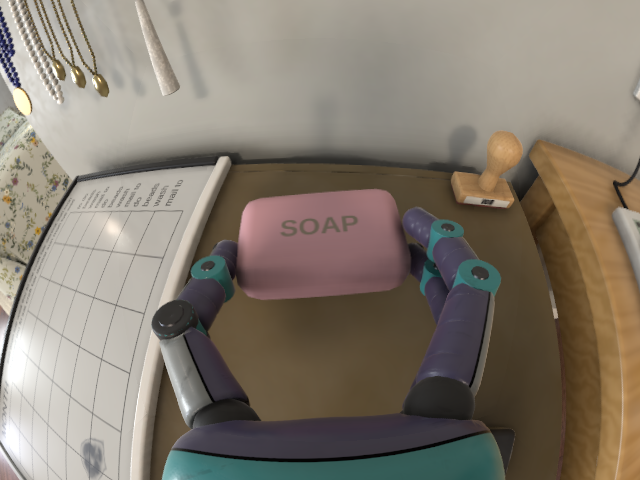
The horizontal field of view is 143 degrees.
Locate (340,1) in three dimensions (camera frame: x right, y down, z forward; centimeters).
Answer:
(1.6, -18.5, 13.8)

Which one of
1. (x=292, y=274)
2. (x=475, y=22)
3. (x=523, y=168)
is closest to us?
(x=292, y=274)

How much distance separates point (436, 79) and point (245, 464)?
26.7cm

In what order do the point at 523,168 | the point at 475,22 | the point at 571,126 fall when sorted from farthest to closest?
the point at 523,168 → the point at 571,126 → the point at 475,22

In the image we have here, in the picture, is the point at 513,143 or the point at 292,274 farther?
the point at 513,143

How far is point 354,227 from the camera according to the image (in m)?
0.11

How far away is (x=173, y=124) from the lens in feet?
0.82

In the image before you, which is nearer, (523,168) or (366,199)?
(366,199)

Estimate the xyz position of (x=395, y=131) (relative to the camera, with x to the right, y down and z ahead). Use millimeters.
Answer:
(79, -113, 243)

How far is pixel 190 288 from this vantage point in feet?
0.28

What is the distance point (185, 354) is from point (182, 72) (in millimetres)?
261

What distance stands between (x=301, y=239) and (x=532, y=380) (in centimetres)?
19.5

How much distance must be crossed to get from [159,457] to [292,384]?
0.12m

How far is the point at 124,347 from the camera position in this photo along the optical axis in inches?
5.73

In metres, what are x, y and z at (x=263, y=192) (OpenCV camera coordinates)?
(-0.052, -0.044, 0.230)

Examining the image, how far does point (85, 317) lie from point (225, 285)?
0.19 metres

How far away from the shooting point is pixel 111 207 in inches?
8.96

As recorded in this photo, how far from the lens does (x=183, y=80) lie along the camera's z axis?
7.94 inches

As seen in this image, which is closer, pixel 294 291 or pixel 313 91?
pixel 294 291

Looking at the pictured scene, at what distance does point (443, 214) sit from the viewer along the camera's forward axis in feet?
0.68

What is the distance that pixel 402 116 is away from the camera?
0.23 metres

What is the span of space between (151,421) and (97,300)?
0.12 metres

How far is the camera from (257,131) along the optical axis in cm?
26.0
